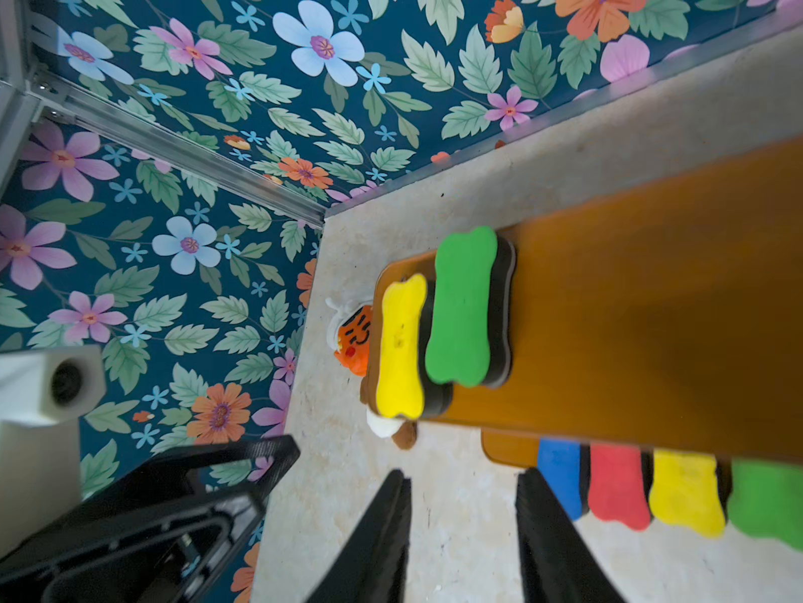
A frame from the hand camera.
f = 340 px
How far should I advance the hand so its fingertips are level with the blue eraser @ 559,455? Answer in centimeters. Format: JSON
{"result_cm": 11.1}
Is the blue eraser @ 559,455 sitting left or right of the fingertips? Format: JSON
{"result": "right"}
